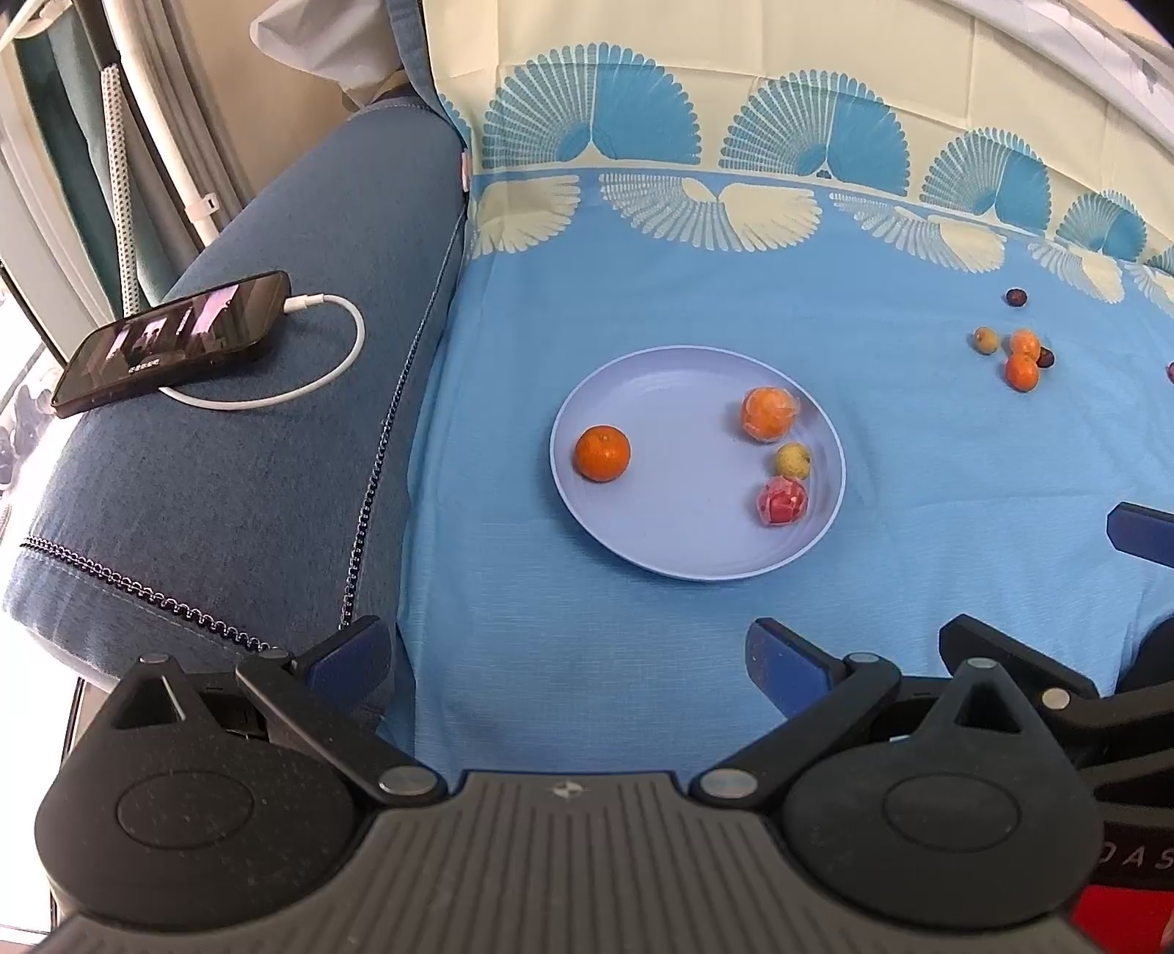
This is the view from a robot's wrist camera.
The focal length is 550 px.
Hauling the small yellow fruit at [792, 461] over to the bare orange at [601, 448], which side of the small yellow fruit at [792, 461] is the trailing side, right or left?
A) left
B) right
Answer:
B) right
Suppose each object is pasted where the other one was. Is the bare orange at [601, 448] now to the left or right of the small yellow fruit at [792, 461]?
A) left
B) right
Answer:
B) right
